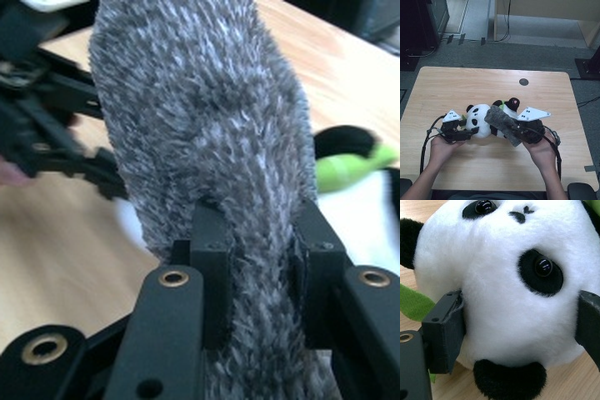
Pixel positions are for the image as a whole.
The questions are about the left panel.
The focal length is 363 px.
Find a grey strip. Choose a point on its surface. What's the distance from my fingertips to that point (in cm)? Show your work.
Where the fingertips would meet: pixel (250, 227), depth ≈ 11.2 cm
Grey strip: pixel (220, 151), depth ≈ 8.8 cm
Forward = object depth - fingertip depth = 8.8 - 11.2 = -2.4 cm
Right of the fingertips ≈ -0.9 cm
Down from the fingertips ≈ -2.0 cm
Distance = √(forward² + right² + down²) = √((-2.4)² + (-0.9)² + (-2.0)²) = 3.3 cm
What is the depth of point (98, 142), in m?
0.36
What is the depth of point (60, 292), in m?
0.27
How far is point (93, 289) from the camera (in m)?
0.27
